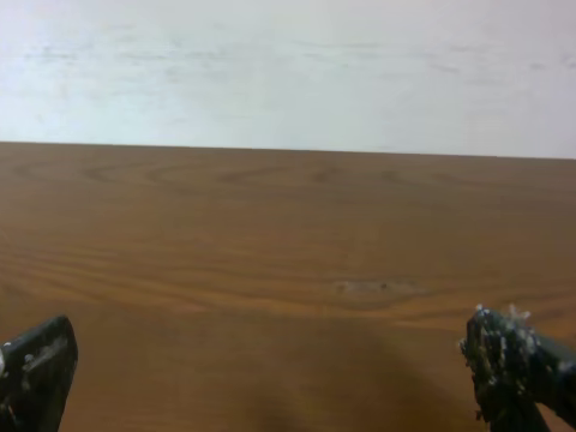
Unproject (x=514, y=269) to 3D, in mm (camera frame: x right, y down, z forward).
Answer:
(210, 50, 375)

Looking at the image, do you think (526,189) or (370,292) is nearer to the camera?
(370,292)

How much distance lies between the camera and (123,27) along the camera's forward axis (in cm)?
52.2

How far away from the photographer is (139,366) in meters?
0.276

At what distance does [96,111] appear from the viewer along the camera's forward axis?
1.922ft

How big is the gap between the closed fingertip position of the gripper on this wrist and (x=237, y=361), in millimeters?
202

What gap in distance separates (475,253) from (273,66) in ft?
1.143

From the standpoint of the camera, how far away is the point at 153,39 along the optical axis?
0.527 m

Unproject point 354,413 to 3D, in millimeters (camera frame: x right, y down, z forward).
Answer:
(42, 127, 252)

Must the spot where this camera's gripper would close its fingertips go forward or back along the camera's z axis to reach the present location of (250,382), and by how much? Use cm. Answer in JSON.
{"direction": "forward", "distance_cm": 17.4}

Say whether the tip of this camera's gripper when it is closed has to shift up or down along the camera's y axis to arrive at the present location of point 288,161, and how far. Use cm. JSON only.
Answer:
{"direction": "up", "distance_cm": 11.3}

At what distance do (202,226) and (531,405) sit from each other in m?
0.381

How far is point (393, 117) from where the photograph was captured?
560 millimetres

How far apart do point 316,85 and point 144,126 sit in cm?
27.0

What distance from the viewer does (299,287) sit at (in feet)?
1.142

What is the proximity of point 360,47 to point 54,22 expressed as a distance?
428mm

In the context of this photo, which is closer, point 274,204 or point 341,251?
point 341,251

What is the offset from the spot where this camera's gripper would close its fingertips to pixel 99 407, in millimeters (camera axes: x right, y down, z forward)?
(-119, 92, 154)

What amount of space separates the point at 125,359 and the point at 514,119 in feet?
1.849

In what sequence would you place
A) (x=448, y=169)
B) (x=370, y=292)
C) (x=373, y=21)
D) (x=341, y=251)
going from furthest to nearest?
1. (x=448, y=169)
2. (x=373, y=21)
3. (x=341, y=251)
4. (x=370, y=292)

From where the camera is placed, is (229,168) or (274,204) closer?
(274,204)

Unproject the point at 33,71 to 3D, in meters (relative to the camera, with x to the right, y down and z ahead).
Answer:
(-0.387, -0.219, 0.561)

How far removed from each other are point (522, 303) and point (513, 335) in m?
0.302

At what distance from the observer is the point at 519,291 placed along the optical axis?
0.350 meters

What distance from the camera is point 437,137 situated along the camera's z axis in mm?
572

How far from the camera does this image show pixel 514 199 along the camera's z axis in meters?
0.481

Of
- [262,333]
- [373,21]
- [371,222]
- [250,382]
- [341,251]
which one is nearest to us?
[250,382]
